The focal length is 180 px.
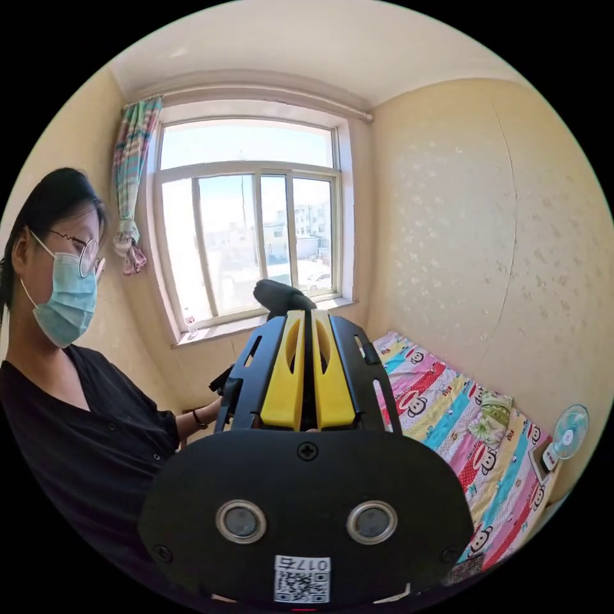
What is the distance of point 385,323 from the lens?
1.994 metres

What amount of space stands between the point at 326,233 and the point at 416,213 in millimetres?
990

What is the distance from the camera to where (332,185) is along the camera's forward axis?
1.693 meters

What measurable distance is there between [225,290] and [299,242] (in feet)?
3.026

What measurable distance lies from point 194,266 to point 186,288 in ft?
0.765

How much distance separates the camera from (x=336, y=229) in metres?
1.877

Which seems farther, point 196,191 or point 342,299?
point 342,299

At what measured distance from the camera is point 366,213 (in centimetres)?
171.8

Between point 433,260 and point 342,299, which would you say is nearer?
point 433,260

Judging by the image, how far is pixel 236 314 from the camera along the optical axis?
69.21 inches

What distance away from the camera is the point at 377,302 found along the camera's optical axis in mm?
2067

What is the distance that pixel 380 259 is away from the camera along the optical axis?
188.3 centimetres

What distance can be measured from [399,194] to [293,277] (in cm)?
142.5

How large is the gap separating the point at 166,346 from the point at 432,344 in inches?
104.53

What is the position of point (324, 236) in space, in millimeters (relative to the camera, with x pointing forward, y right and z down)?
(1908, 199, -881)

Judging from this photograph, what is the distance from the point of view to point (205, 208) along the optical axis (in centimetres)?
132.5

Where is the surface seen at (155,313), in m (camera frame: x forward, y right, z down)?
(1.331, -1.431, -0.010)

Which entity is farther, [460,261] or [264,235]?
[264,235]

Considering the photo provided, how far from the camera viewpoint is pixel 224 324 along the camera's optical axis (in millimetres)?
1739

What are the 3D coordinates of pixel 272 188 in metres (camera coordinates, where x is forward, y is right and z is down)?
(1.491, -0.345, -1.249)

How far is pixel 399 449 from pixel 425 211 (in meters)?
1.874
